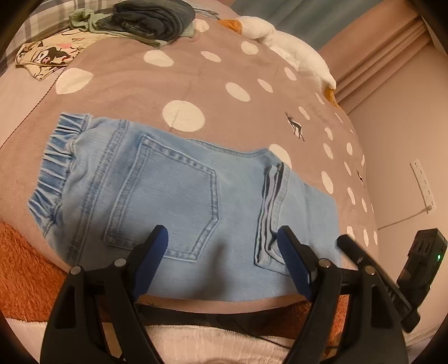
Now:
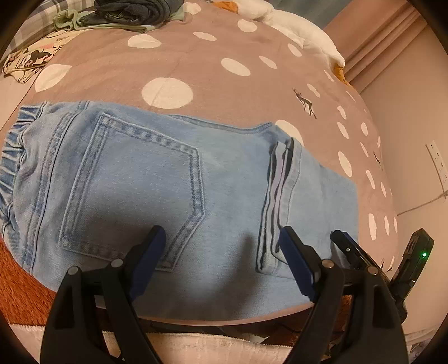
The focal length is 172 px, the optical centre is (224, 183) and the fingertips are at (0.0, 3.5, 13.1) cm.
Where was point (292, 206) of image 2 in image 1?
[280, 216]
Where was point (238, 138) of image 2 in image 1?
[241, 161]
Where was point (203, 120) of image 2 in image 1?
[215, 145]
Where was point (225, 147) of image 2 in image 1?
[232, 168]
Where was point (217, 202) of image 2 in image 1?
[228, 211]
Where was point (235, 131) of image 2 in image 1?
[239, 155]
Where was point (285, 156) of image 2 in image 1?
[276, 177]
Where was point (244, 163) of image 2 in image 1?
[246, 182]
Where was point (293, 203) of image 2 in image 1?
[281, 214]
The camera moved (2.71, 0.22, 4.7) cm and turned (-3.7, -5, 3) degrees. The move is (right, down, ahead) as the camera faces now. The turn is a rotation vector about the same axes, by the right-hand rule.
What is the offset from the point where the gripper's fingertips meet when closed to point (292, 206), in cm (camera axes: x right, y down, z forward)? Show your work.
Same point in image 1: (280, 216)
Lens distortion: small
Corrected for the turn = (280, 216) rotated by (3.7, 5, -3) degrees = (298, 202)
Parallax in x = 298 - 292 = 6 px, too small to triangulate
Depth by eye: about 17.9 cm
Right of the camera: about 7.5 cm
Down from the camera: about 2.6 cm
Offset = (right, down, depth) - fingertips = (7.5, 2.6, 17.9) - (0.0, 3.5, 13.1) = (7.5, -0.9, 4.8) cm
Between the fingers? no
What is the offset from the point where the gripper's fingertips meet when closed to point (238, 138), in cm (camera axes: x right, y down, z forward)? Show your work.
Same point in image 1: (241, 161)
Lens distortion: small
Corrected for the turn = (241, 161) rotated by (3.7, 5, -3) degrees = (255, 148)
Parallax in x = 255 - 238 = 17 px
Pixels from centre = 255 - 224 = 31 px
Depth = (focal length * move right - pixels from centre * move ahead) / parallax = (172 * 2.71 - 31 * 4.7) / 17 = (466.12 - 145.7) / 17 = 320.42 / 17 = 18.8 cm
Right of the camera = (x - centre x) * depth / focal length = (238 - 224) * 18.8 / 172 = 1.5 cm
Down from the camera = (y - centre y) * depth / focal length = (138 - 183) * 18.8 / 172 = -4.9 cm
Offset = (right, down, depth) - fingertips = (1.5, -4.9, 18.8) - (0.0, 3.5, 13.1) = (1.5, -8.4, 5.7) cm
Between the fingers? no
